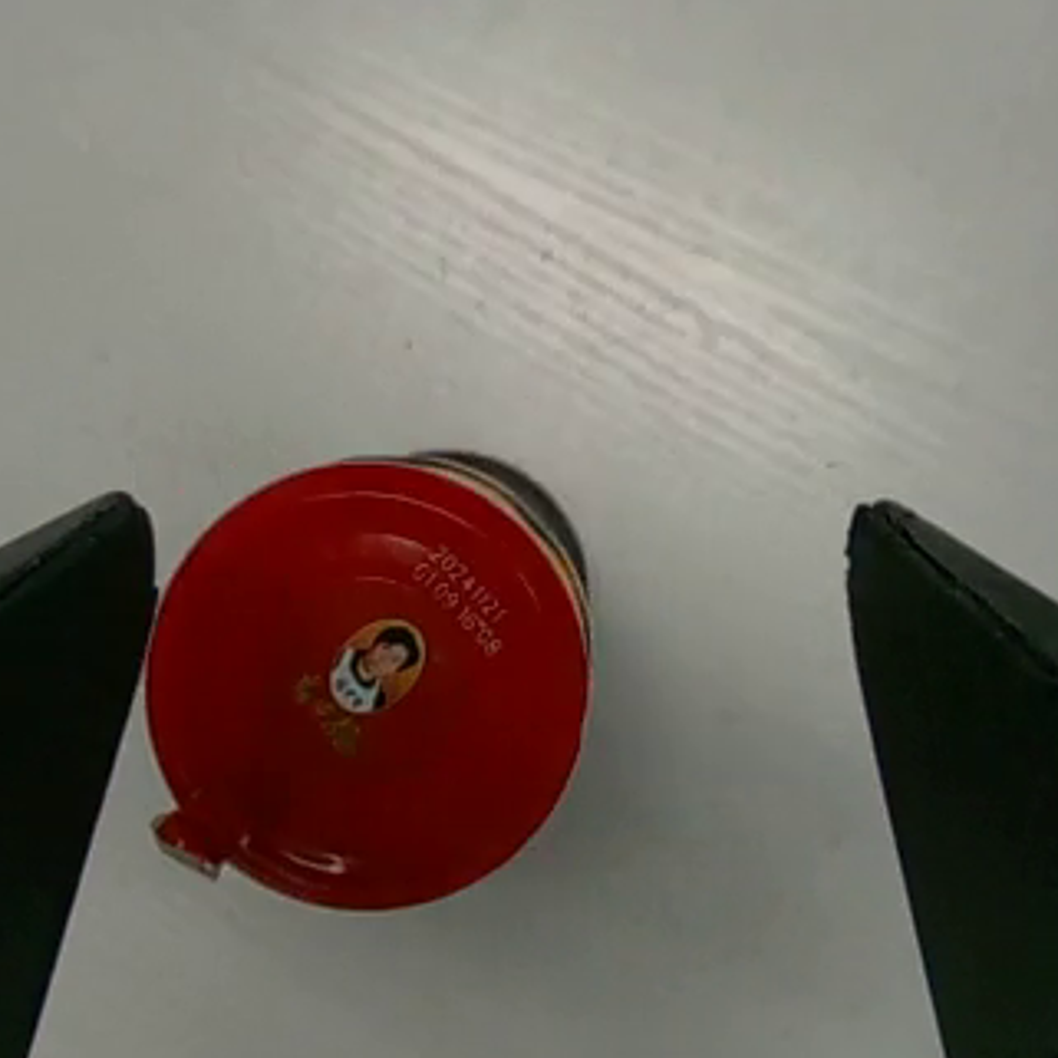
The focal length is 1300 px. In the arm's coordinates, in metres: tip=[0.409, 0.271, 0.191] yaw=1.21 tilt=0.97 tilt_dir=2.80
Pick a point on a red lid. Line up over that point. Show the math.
Red lid: pixel (367, 677)
Spot straight below the gripper: (518, 519)
Gap right in the picture ≈ -0.022 m
Gap up in the picture ≈ -0.023 m
Picture right, in the arm's axes = (cos(yaw), sin(yaw)) = (cos(1.21), sin(1.21)) = (0.353, 0.936)
Picture up, in the arm's axes = (-sin(yaw), cos(yaw)) = (-0.936, 0.353)
Move = gap right · picture right + gap up · picture up = -0.022 · (0.353, 0.936) + (-0.023) · (-0.936, 0.353) = (0.014, -0.029) m
Goal = tip + move = (0.409, 0.271) + (0.014, -0.029) = (0.423, 0.242) m
Length of the move = √(0.014² + (-0.029)²) = 0.032 m
Already lined up (within 0.02 m)? 0.032 ≥ 0.02, so no
